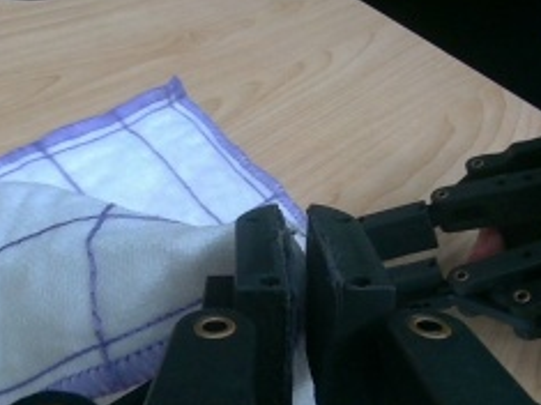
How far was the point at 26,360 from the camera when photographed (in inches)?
5.49

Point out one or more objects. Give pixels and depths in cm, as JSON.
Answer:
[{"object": "cloth", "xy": [21, 291], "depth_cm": 14.3}]

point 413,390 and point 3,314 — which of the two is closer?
point 413,390

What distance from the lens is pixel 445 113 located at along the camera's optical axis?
0.363 meters

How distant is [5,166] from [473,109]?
0.315m

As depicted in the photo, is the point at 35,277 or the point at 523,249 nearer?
the point at 35,277

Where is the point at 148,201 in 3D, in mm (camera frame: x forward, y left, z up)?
(233, 58, 0)

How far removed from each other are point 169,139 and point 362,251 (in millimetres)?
194

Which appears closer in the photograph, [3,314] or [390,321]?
[390,321]

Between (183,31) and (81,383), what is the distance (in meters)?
0.271

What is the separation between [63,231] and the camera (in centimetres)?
15.1

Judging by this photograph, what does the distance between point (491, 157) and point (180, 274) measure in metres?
0.157

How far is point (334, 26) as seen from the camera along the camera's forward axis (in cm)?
41.2

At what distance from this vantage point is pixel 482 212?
214mm

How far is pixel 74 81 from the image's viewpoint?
28.1 centimetres

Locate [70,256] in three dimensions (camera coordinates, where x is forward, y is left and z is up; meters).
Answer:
(0.141, 0.058, -0.016)

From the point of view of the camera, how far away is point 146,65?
309 millimetres

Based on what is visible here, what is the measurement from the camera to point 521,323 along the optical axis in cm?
17.5
